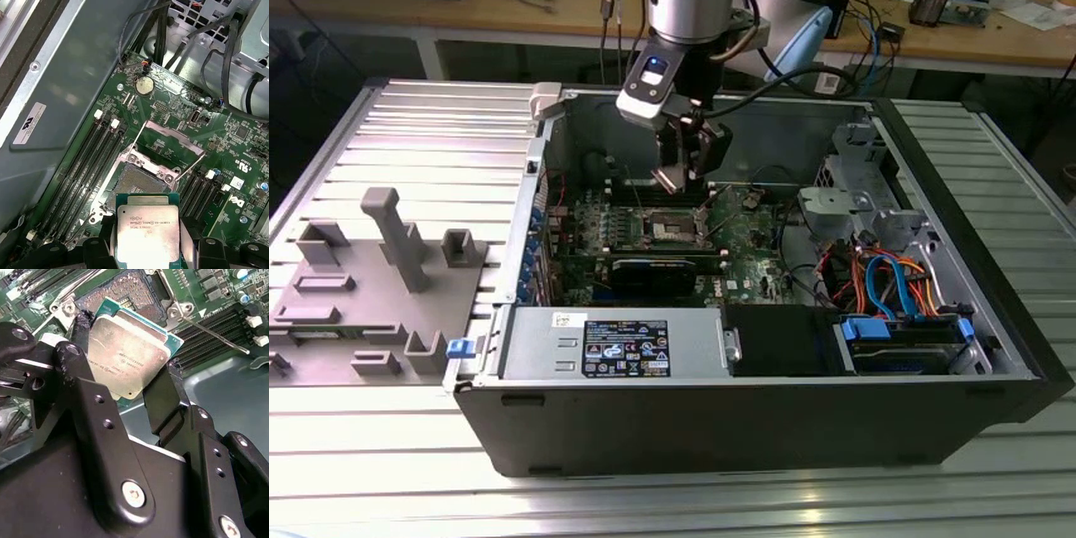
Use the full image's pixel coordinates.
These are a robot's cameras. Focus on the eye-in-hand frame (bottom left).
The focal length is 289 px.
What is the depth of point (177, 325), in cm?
24.1
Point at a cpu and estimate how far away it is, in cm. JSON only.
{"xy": [126, 359], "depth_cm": 14.7}
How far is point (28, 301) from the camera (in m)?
0.229
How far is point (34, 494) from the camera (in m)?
0.061
